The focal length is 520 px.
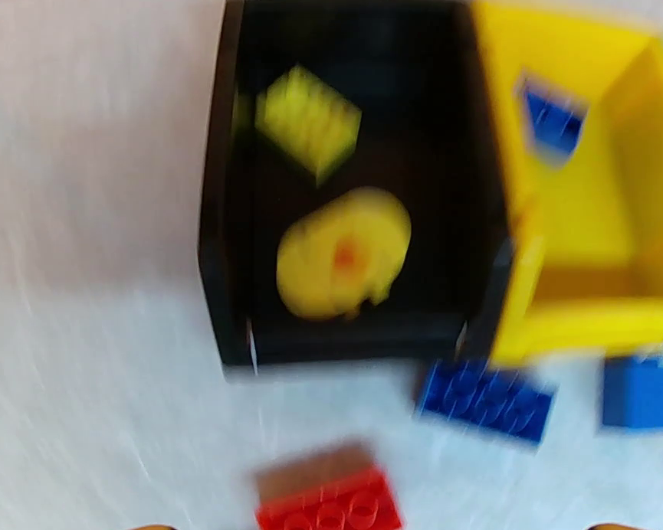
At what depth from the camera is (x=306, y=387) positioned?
25.2 cm

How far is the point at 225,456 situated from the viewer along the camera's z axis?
24.2 centimetres

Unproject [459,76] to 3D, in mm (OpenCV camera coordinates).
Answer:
(58, -88, 222)

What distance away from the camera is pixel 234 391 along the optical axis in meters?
0.250

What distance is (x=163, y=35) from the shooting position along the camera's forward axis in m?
0.305

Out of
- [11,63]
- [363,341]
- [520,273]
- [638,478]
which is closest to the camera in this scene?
[520,273]

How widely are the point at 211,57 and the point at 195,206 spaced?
0.102 meters

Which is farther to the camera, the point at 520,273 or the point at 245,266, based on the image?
the point at 245,266

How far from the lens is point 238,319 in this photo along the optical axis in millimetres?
209

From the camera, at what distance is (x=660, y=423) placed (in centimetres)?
21.7

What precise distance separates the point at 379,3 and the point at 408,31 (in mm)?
27

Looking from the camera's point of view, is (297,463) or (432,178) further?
(432,178)

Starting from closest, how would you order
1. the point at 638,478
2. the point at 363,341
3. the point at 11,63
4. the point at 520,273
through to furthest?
1. the point at 520,273
2. the point at 363,341
3. the point at 638,478
4. the point at 11,63

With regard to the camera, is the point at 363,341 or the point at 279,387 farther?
the point at 279,387

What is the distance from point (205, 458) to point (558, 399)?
189mm

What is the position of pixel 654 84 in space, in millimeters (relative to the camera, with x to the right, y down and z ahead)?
(180, -106, 233)

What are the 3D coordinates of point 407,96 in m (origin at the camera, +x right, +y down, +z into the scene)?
(0.043, -0.099, 0.289)

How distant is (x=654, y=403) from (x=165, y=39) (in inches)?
14.40

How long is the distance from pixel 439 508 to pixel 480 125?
0.607ft

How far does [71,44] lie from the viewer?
306mm

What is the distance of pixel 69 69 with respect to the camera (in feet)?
0.983

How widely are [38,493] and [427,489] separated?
0.715ft

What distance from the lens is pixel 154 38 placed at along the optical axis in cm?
30.5
